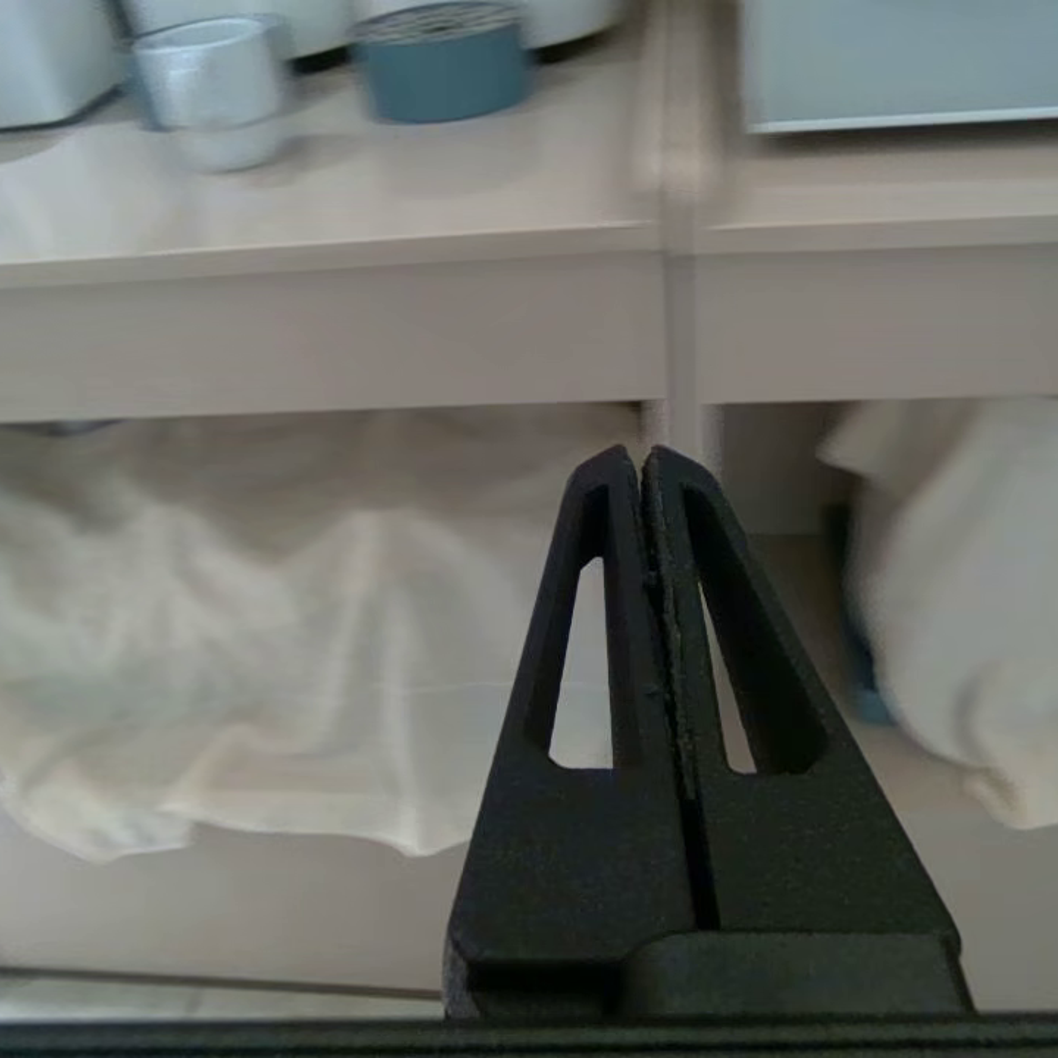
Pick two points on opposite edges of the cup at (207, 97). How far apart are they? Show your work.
Physical size ≈ 8.4 cm
Edge pixels: (151, 109), (290, 81)
Apparent size = √((290 − 151)² + (109 − 81)²) = 142 px
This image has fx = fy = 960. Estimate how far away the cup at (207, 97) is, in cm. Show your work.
Depth = focal length × physical size / apparent size = 960 × 8.4 / 142 = 56.8 cm
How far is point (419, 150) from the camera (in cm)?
57.9
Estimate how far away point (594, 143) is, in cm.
55.9
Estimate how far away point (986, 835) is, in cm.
75.6
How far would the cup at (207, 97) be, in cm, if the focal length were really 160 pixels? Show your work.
Depth = focal length × physical size / apparent size = 160 × 8.4 / 142 = 9.5 cm
